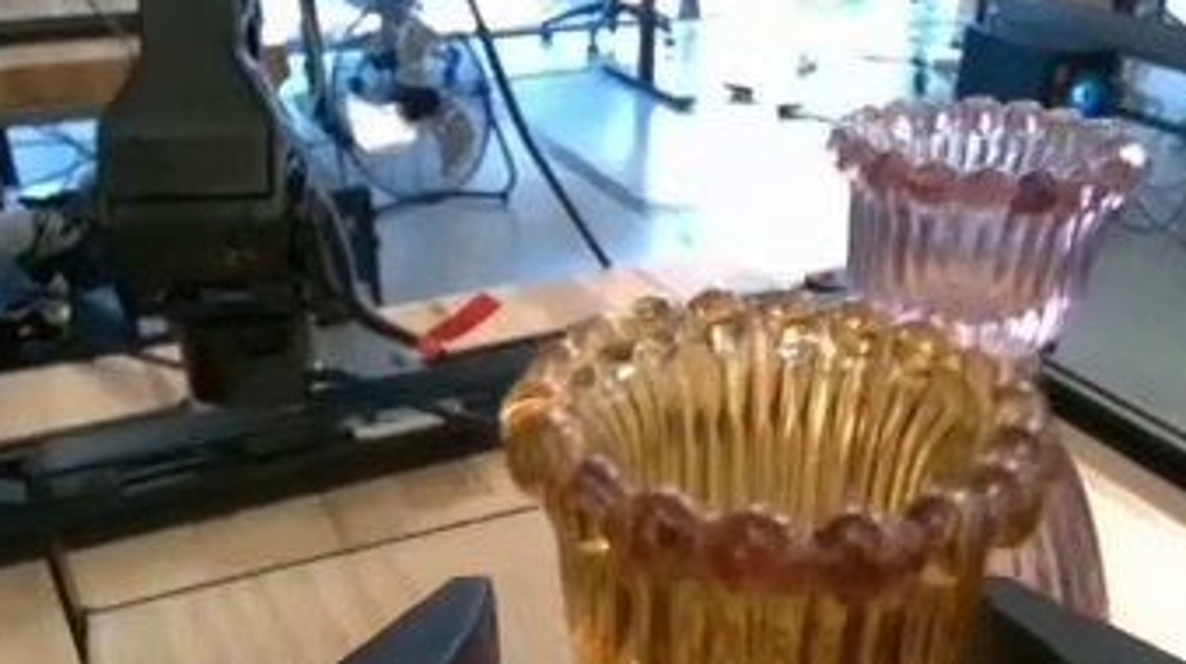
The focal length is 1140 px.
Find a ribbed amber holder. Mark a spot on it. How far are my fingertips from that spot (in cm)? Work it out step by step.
Where the fingertips would meet: at (755, 636), depth ≈ 10.9 cm
Ribbed amber holder: at (778, 456), depth ≈ 11.0 cm
Ahead = object depth - fingertip depth = 11.0 - 10.9 = 0.1 cm
Right of the fingertips ≈ 0.2 cm
Down from the fingertips ≈ -1.7 cm
Distance = √(ahead² + right² + down²) = √(0.1² + 0.2² + (-1.7)²) = 1.7 cm
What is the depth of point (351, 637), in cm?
41.7
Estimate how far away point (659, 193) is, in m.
3.474
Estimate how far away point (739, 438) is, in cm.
10.9
